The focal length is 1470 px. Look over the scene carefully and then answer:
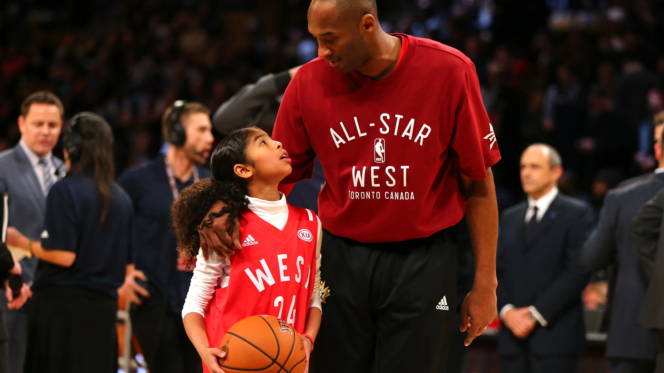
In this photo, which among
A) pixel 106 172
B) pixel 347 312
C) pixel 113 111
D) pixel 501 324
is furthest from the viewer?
pixel 113 111

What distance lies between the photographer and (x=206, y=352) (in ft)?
16.1

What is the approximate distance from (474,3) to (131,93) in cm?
647

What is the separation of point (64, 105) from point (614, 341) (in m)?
17.4

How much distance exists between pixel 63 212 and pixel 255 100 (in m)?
1.48

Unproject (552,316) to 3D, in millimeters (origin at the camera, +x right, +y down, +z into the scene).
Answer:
(1630, 959, 10885)

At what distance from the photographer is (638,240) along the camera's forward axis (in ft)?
30.6

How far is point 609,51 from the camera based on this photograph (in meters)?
19.9

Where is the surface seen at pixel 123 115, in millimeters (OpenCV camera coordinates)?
(-3676, -1246, 25995)

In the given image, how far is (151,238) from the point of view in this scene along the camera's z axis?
10295 millimetres

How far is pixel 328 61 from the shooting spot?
514 cm

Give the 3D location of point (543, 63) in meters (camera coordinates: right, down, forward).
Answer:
(3.09, -1.81, 21.57)

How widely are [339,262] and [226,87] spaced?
19804mm

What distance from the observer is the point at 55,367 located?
8678mm

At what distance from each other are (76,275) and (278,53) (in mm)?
17726

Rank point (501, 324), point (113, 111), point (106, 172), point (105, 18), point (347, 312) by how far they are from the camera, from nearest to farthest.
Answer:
point (347, 312) → point (106, 172) → point (501, 324) → point (113, 111) → point (105, 18)

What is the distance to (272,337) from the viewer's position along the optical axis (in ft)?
15.8

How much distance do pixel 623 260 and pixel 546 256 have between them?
115 cm

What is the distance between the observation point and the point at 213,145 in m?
11.5

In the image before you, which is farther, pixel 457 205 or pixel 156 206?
pixel 156 206

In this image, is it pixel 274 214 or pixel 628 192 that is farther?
pixel 628 192

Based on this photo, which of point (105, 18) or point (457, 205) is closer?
point (457, 205)

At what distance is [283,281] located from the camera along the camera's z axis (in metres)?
5.21
